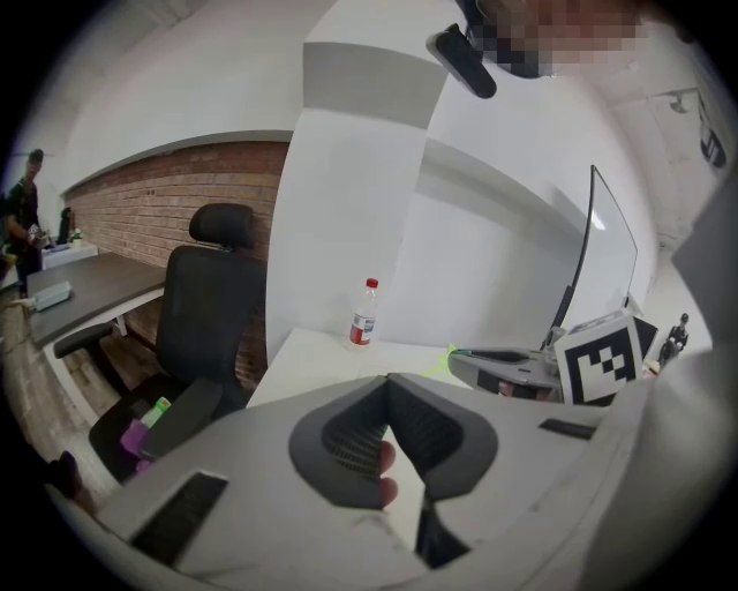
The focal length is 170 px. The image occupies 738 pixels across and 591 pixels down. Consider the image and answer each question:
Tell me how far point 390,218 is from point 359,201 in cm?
10.2

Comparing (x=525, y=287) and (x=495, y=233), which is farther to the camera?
(x=525, y=287)

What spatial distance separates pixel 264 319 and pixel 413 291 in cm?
71.9

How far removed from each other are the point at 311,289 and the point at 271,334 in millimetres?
240

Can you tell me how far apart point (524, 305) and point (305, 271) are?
45.46 inches

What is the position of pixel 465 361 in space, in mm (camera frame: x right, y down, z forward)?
(113, 85, 192)

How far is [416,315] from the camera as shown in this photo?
785 mm

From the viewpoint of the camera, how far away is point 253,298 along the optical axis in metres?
0.555

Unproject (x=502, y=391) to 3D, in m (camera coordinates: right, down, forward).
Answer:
(0.139, 0.107, 0.147)

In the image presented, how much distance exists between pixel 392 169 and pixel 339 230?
0.774 ft

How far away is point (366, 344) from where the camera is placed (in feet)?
1.595

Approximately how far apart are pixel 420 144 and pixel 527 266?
83.8 cm

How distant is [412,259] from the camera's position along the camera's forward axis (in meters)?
0.705

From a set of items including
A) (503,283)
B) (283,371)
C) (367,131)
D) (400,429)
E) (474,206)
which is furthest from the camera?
(503,283)

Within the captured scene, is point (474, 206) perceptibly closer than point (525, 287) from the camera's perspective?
Yes

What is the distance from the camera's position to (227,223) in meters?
0.528

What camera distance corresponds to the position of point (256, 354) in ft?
2.709

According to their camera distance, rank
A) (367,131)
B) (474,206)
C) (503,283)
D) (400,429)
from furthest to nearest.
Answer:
(503,283), (474,206), (367,131), (400,429)

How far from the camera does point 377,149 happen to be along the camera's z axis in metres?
0.416

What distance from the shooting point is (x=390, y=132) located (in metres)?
0.399

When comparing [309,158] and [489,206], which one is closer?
[309,158]

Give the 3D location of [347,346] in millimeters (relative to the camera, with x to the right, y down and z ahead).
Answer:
(-79, 168, 522)

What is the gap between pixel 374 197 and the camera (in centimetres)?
45.8
